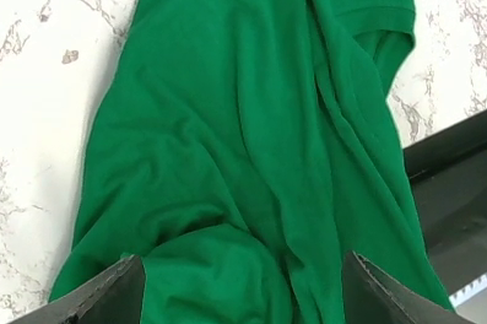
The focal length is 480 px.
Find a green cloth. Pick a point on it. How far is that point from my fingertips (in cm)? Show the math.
Where the fingertips would meet: at (239, 268), depth ≈ 14.9 cm
Green cloth: at (244, 163), depth ≈ 32.8 cm
Ahead = object depth - fingertip depth = 32.8 - 14.9 = 17.9 cm
Right of the fingertips ≈ 0.2 cm
Down from the fingertips ≈ -4.9 cm
Straight-line distance = √(ahead² + right² + down²) = √(17.9² + 0.2² + (-4.9)²) = 18.6 cm
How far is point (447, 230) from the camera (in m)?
0.42
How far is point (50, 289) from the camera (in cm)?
29.2
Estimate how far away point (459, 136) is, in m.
0.42
